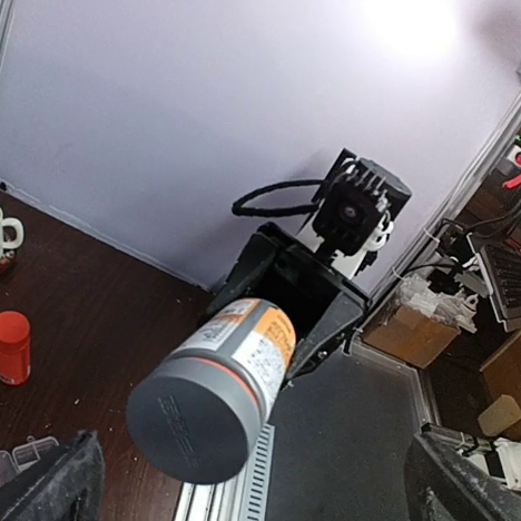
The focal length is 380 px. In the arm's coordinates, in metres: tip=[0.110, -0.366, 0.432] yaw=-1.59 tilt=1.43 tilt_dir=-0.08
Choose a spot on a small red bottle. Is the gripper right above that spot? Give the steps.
Small red bottle: pixel (10, 346)
Spot straight below the gripper: below the picture
Offset right in the picture ≈ -0.193 m
Offset up in the picture ≈ 0.221 m
Picture right, in the arm's axes = (cos(yaw), sin(yaw)) = (cos(-1.59), sin(-1.59)) = (-0.019, -1.000)
Picture up, in the arm's axes = (-sin(yaw), cos(yaw)) = (1.000, -0.019)
Move = offset right × picture right + offset up × picture up = -0.193 × (-0.019, -1.000) + 0.221 × (1.000, -0.019) = (0.225, 0.189) m
Goal = tip + move = (0.110, -0.366) + (0.225, 0.189) = (0.335, -0.177) m
Distance to move = √(0.225² + 0.189²) = 0.294 m
Lined up (within 0.02 m)? 0.294 ≥ 0.02, so no
